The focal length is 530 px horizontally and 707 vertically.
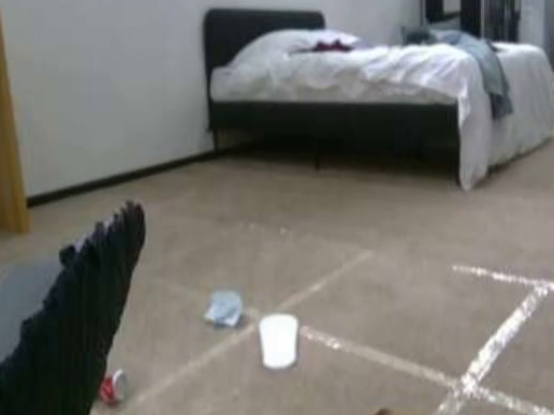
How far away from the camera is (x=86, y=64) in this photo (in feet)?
10.77

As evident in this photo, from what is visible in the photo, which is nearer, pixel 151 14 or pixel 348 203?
pixel 348 203

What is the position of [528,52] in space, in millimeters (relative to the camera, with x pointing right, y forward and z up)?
(1755, 3521, 813)

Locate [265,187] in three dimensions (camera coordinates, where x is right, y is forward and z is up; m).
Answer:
(-0.053, 3.080, 0.089)

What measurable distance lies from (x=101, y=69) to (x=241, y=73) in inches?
37.92

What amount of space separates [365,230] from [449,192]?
2.202 ft

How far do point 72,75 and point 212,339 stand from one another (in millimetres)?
2194

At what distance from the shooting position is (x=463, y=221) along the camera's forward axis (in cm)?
223.2

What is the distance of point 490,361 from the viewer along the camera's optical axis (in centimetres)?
122.3

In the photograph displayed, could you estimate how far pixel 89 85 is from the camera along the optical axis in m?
3.31

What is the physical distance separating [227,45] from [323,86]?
1.09m

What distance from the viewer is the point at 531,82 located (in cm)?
340.6

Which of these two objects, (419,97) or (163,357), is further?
(419,97)

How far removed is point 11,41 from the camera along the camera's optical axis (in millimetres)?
2965

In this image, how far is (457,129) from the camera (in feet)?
8.99

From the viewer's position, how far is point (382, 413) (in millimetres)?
970

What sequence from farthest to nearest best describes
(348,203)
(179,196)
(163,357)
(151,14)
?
(151,14) → (179,196) → (348,203) → (163,357)

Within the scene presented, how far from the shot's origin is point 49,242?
244.2 centimetres

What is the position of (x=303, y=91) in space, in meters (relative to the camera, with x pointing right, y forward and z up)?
(0.184, 3.426, 0.565)

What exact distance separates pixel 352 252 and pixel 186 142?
7.057 feet

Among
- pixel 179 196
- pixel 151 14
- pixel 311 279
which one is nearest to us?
pixel 311 279

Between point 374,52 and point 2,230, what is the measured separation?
84.44 inches
